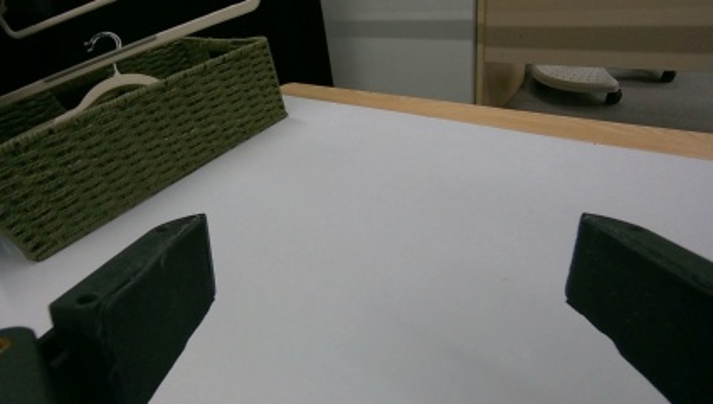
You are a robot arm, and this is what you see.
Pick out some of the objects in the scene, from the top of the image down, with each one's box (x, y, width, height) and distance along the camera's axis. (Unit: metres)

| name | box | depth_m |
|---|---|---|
| green woven basket | [0, 37, 286, 224] | 0.383 |
| office chair base | [531, 66, 91, 38] | 1.648 |

